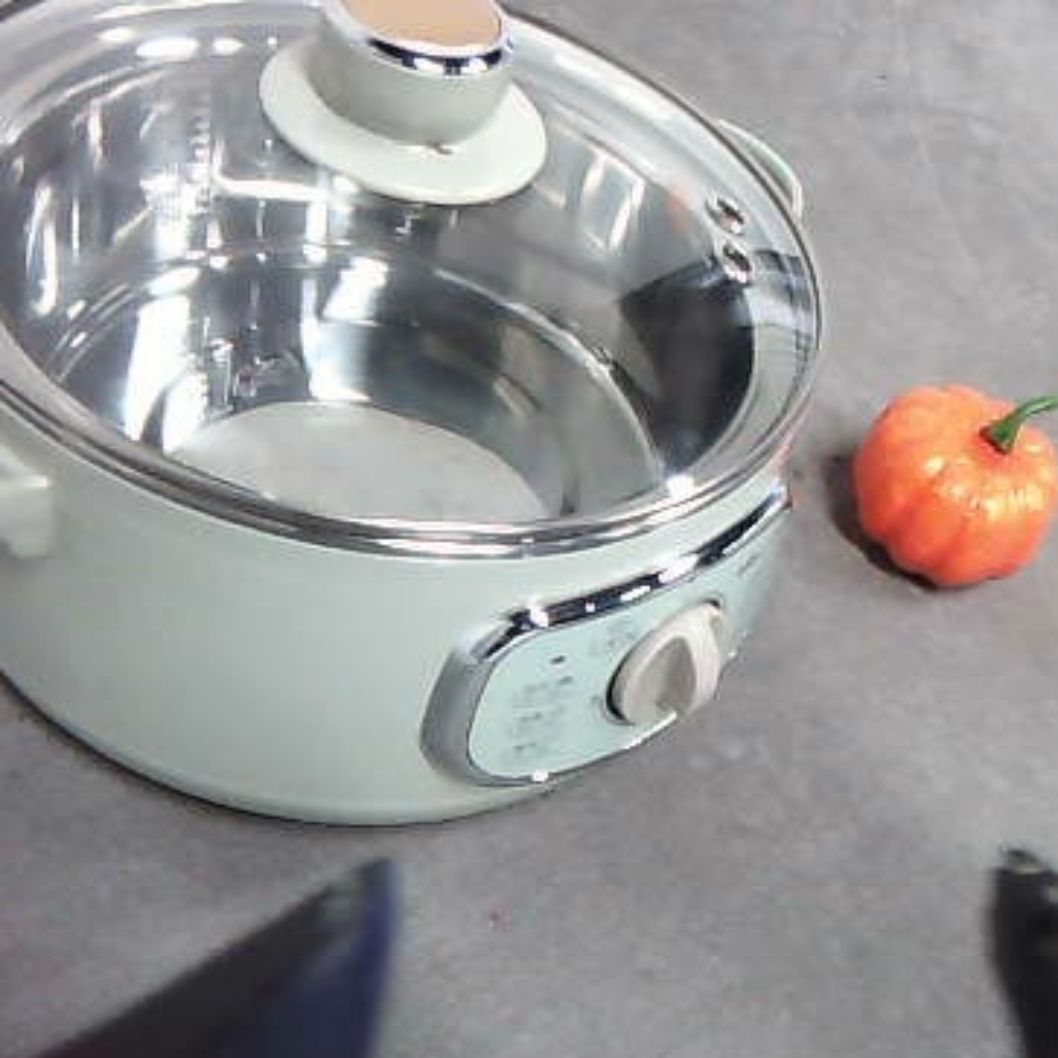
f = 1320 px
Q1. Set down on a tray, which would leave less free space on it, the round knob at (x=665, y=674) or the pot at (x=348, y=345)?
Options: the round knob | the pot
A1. the pot

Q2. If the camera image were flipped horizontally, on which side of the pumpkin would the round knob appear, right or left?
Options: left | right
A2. right

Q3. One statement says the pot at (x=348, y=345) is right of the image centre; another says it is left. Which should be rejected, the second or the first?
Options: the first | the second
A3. the first

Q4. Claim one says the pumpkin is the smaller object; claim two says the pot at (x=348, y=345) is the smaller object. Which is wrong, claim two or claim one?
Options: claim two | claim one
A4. claim two

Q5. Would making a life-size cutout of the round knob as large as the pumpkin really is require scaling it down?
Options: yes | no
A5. no

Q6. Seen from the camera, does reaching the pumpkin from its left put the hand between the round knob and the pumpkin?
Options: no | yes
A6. yes

